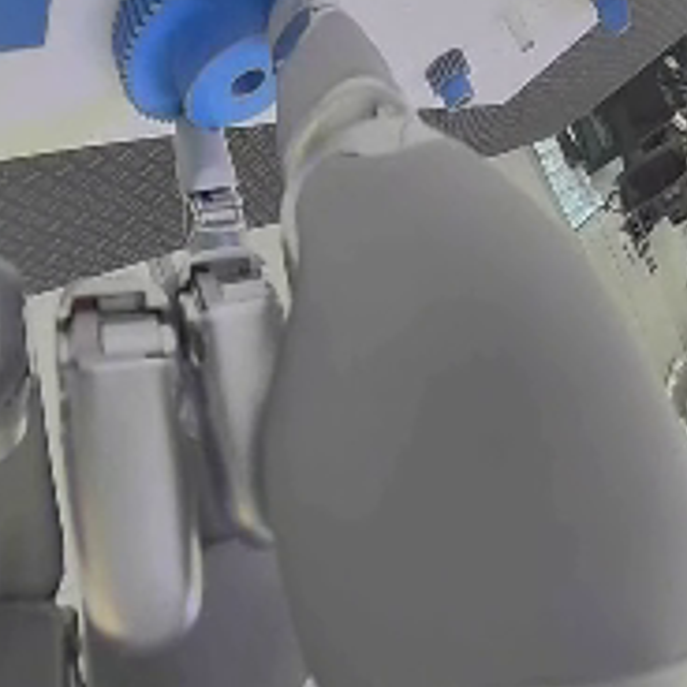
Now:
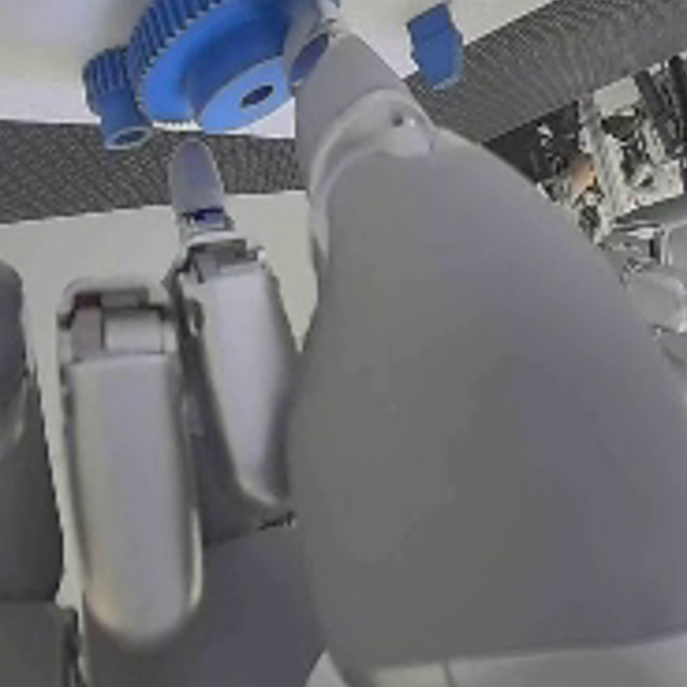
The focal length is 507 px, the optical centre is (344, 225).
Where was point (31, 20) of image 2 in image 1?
[420, 40]
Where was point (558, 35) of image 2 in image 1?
out of view
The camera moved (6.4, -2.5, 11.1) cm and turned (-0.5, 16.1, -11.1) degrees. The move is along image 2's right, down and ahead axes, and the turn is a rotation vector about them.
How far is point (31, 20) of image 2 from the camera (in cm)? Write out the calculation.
Same point in image 1: (420, 40)
Lens distortion: too large to triangulate
Depth ≈ 11.0 cm
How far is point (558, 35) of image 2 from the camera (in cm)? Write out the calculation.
Same point in image 1: out of view, so can't triangulate
Depth ≈ 30.7 cm
